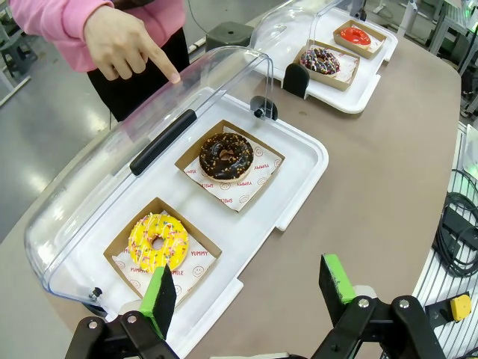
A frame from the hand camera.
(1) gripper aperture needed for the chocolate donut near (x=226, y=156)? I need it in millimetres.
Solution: ~92 mm.
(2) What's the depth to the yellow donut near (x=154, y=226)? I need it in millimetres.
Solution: ~395 mm.
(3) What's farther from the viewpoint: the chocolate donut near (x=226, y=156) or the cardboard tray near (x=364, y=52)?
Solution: The cardboard tray.
